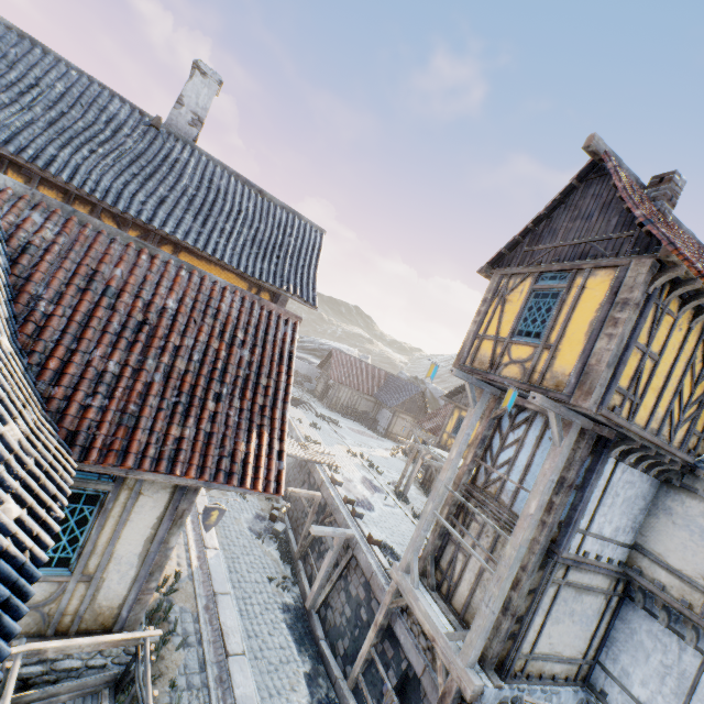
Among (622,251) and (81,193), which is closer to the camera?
(622,251)

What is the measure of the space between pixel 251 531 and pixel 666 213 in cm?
1860

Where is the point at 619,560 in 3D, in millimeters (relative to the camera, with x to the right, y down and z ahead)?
(6409, 4987, 8422)

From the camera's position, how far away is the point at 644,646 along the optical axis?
8086mm

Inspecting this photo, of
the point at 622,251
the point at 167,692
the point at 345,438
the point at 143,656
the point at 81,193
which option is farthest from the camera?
the point at 345,438

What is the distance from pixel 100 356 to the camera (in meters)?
5.24

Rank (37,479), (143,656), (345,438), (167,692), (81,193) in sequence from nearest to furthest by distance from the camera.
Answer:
(37,479), (143,656), (167,692), (81,193), (345,438)

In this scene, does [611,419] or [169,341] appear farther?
[611,419]

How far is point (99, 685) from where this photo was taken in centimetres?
507

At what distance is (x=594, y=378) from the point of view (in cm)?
651

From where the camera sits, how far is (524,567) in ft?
25.5

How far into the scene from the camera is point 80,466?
460cm

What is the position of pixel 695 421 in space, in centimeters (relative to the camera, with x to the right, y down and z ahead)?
(742, 151, 760)

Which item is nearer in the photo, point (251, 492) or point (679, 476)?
point (251, 492)

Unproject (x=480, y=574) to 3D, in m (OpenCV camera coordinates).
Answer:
(3.26, 5.66, 8.95)

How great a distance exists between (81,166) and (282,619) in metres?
14.7

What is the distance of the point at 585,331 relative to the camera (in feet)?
23.1

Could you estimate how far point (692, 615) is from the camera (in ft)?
23.5

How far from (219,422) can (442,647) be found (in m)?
7.29

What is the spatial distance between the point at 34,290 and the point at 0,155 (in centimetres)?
517

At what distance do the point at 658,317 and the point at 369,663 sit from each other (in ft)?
37.3

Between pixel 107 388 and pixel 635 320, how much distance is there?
29.5ft

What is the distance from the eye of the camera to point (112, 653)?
5.39m
